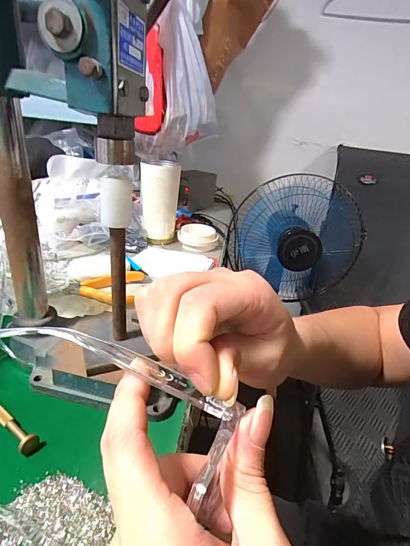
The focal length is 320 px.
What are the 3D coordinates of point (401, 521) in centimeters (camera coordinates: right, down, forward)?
(10.8, 13.7, 17.4)

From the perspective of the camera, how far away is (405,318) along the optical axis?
11.80 inches

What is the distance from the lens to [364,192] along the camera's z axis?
1.061 metres

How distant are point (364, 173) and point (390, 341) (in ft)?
2.960

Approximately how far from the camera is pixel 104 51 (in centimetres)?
20.5

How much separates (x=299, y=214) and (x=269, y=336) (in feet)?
2.371

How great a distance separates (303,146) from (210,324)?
1.105 m

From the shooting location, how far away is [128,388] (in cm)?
13.7

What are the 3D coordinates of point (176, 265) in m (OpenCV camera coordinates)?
(-0.056, -0.014, 0.635)

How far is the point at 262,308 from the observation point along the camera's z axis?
0.164 meters

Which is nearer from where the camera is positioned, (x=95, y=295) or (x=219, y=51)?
(x=95, y=295)

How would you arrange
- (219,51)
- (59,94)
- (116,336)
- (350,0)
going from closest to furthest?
1. (59,94)
2. (116,336)
3. (219,51)
4. (350,0)

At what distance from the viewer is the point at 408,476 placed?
18.6cm

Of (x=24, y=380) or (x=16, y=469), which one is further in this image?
(x=24, y=380)

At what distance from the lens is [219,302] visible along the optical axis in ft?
0.479

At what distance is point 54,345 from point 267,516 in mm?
280

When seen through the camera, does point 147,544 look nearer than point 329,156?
Yes

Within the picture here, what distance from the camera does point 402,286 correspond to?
109.5 centimetres

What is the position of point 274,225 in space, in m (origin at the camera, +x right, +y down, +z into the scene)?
(0.165, -0.113, 0.757)

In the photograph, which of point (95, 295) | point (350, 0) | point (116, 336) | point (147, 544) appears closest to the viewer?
point (147, 544)

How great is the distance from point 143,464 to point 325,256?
71.0 centimetres

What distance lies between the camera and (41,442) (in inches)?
10.54

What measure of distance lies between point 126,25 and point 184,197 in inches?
27.36
